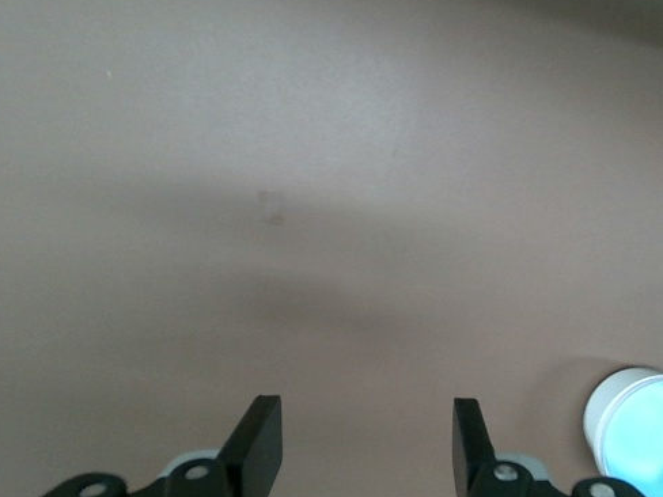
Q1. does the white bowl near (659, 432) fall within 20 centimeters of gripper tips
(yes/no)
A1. No.

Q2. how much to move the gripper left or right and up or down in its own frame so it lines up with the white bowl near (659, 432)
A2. Right 26.0 centimeters, down 16.7 centimeters.

